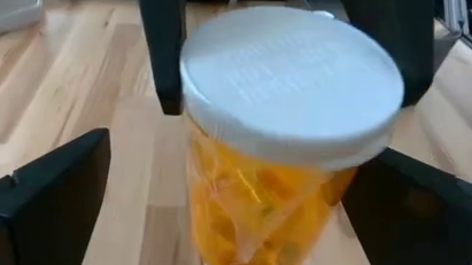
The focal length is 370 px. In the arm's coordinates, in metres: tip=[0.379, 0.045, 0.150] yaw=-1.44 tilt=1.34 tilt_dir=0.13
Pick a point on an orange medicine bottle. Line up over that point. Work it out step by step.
Orange medicine bottle: pixel (284, 92)
Where the gripper would land: (228, 148)
Offset right in the image ≈ 0.006 m
Offset up in the image ≈ -0.027 m (measured in the arm's xy plane; from this camera angle, the point appears above the landing spot)
Image right, in the arm's axes = (cos(yaw), sin(yaw)) = (cos(-1.44), sin(-1.44)) = (0.130, -0.991)
Image up, in the arm's axes = (-sin(yaw), cos(yaw)) = (0.991, 0.130)
Move = offset right × image right + offset up × image up = 0.006 × (0.130, -0.991) + (-0.027) × (0.991, 0.130) = (-0.026, -0.009) m
New position = tip + move = (0.379, 0.045) + (-0.026, -0.009) = (0.353, 0.036) m
Length of the move = √((-0.026)² + (-0.009)²) = 0.028 m
Lined up already (within 0.02 m)? 0.028 ≥ 0.02, so no
